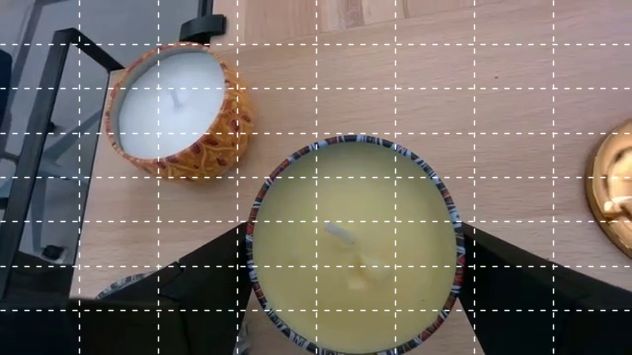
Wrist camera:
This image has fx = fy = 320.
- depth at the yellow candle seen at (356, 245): 8.5 centimetres
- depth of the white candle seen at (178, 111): 13.1 centimetres
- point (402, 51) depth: 15.6 centimetres
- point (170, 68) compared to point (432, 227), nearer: point (432, 227)
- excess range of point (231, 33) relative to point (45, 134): 23.2 centimetres
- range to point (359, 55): 15.9 centimetres
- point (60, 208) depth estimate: 135.6 centimetres
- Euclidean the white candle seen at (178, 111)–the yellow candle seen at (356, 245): 9.3 centimetres
